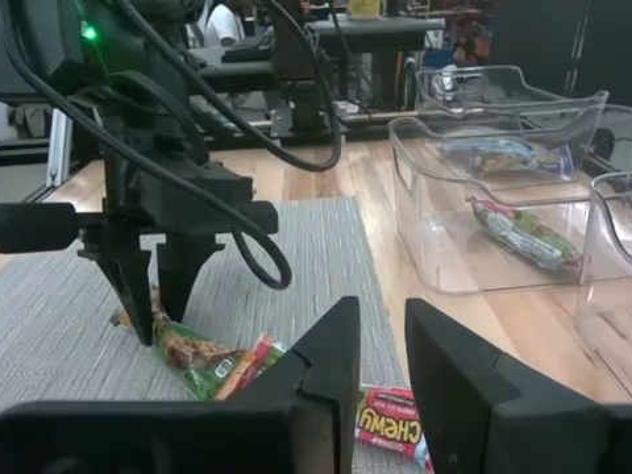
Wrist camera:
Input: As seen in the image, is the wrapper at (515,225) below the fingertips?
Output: no
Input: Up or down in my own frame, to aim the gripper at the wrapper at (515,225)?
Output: down
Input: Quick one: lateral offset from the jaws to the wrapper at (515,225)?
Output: 13.7 cm right
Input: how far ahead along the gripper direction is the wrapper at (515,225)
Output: 25.0 cm
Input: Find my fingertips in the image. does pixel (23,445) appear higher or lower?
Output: lower
